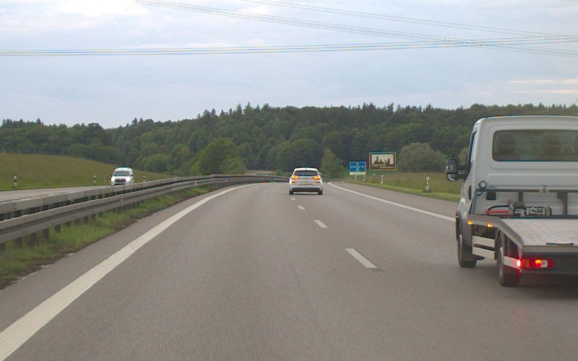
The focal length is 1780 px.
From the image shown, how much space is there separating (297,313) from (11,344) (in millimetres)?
3938

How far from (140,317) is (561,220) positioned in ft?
25.3

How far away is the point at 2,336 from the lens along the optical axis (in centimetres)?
1525

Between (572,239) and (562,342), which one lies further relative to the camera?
(572,239)

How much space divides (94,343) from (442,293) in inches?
264

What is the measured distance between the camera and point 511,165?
23.6 m

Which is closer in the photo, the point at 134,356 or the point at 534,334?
the point at 134,356

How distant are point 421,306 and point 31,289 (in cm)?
474

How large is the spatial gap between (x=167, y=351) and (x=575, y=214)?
1001 centimetres

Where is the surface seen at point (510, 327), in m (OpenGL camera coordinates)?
(2.07, -1.37, -16.73)

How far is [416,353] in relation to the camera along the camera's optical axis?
14390 mm

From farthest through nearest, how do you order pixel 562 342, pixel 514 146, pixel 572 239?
pixel 514 146 > pixel 572 239 > pixel 562 342

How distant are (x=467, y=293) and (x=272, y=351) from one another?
21.8ft

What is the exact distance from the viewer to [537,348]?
585 inches

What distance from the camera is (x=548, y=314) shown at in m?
18.1

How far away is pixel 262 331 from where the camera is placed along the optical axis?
1616 cm

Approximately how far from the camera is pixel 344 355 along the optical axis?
1419 cm

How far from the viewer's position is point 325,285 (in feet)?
72.2

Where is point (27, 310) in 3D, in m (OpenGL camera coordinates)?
(-2.66, -1.32, -18.09)

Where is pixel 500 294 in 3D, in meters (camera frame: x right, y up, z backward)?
(2.47, -1.32, -20.89)

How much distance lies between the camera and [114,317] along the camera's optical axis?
57.0 ft

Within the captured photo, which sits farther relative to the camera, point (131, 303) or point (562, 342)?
point (131, 303)

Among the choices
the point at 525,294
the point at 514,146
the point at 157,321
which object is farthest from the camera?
the point at 514,146
